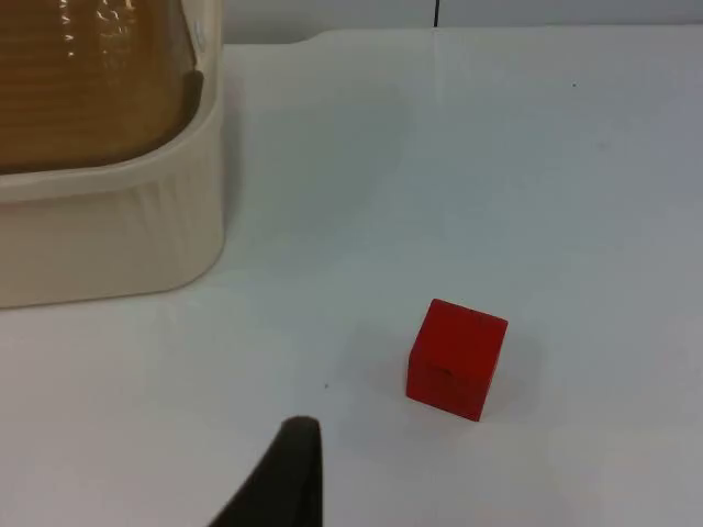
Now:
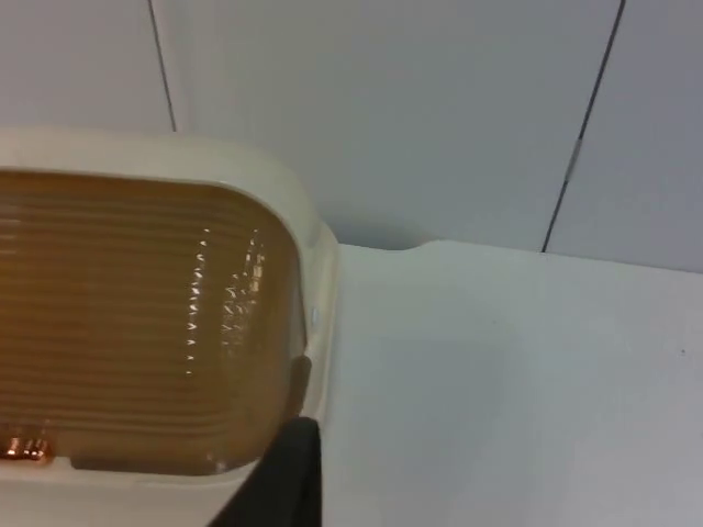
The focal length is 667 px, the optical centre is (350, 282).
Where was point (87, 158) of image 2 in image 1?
out of view
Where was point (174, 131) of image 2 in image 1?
out of view
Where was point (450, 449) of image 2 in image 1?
[364, 190]
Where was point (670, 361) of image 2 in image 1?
[560, 94]
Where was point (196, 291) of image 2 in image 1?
out of view
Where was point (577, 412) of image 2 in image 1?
[478, 144]
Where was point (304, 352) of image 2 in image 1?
[195, 68]
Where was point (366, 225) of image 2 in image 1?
[256, 28]
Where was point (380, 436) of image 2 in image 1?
[295, 190]
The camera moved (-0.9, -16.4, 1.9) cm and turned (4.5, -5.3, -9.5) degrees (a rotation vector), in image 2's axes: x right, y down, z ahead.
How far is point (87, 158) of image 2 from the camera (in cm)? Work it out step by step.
Same point in image 1: out of view, so can't triangulate
Estimated depth ≈ 37.9 cm
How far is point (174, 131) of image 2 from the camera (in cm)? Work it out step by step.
Same point in image 1: out of view, so can't triangulate
Estimated depth ≈ 69.7 cm
